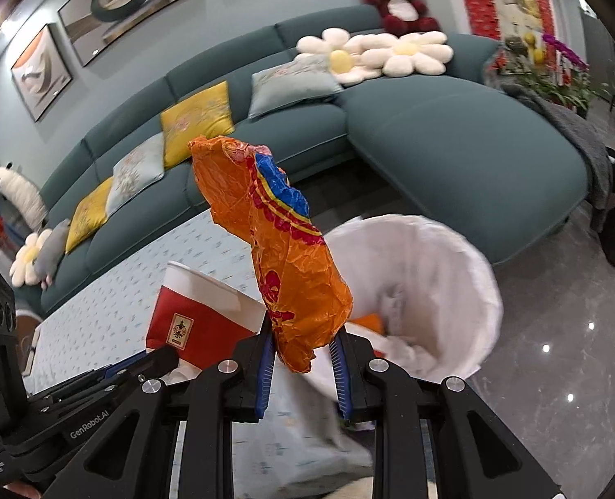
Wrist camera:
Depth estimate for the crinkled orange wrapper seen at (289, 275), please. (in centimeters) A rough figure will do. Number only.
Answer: 9
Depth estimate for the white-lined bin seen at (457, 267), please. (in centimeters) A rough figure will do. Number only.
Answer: 28
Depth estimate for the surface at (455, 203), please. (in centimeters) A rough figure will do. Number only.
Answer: 46
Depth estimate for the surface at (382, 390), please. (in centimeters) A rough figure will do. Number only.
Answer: 7
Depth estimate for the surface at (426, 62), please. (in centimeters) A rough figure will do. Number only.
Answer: 90
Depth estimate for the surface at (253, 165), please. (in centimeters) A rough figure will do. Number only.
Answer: 10
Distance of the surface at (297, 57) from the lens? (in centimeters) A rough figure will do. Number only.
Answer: 109
